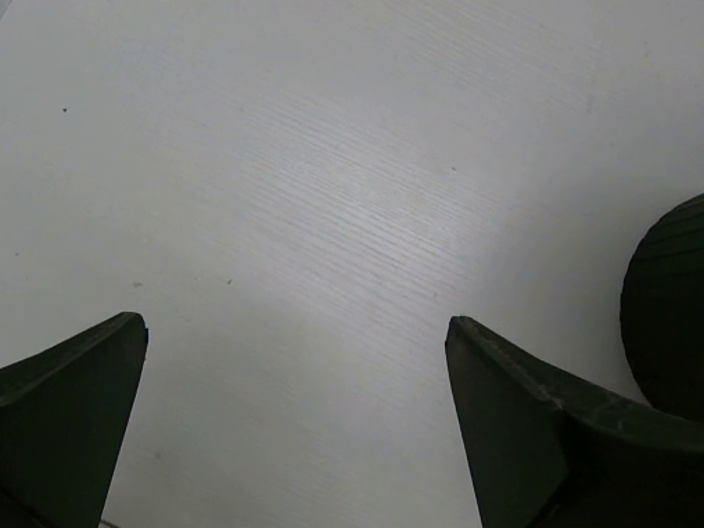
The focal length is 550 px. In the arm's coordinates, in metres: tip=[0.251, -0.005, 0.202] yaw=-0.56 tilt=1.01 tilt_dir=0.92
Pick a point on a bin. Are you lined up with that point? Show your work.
Bin: at (697, 288)
Spot straight below the gripper: (260, 329)
Offset right in the picture ≈ 0.237 m
Offset up in the picture ≈ 0.022 m
Picture right, in the arm's axes = (cos(yaw), sin(yaw)) = (cos(-0.56), sin(-0.56)) = (0.847, -0.531)
Picture up, in the arm's axes = (-sin(yaw), cos(yaw)) = (0.531, 0.847)
Move = offset right × picture right + offset up × picture up = 0.237 × (0.847, -0.531) + 0.022 × (0.531, 0.847) = (0.212, -0.107) m
Goal = tip + move = (0.251, -0.005) + (0.212, -0.107) = (0.463, -0.112) m
Length of the move = √(0.212² + (-0.107)²) = 0.237 m
Lined up (within 0.02 m)? 0.237 ≥ 0.02, so no
